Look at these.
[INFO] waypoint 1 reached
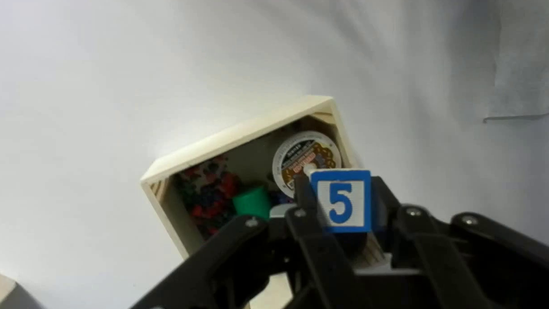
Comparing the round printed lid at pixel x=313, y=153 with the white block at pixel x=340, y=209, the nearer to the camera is the white block.
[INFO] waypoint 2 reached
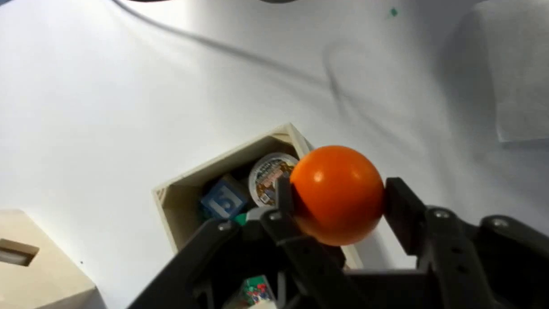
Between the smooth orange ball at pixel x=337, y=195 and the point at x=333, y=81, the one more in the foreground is the smooth orange ball at pixel x=337, y=195.
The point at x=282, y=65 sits 32.8 centimeters from the camera.
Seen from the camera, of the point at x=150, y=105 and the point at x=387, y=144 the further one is the point at x=150, y=105.
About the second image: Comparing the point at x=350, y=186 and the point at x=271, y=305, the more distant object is the point at x=271, y=305.
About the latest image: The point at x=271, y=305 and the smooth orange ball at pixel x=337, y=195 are 16.3 centimeters apart.
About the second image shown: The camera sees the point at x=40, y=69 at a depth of 40.7 centimeters.
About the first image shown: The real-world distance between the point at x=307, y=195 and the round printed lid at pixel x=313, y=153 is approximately 8.2 centimeters.
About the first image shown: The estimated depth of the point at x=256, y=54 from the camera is 25.4 centimeters.
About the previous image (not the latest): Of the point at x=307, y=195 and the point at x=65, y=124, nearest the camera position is the point at x=307, y=195.
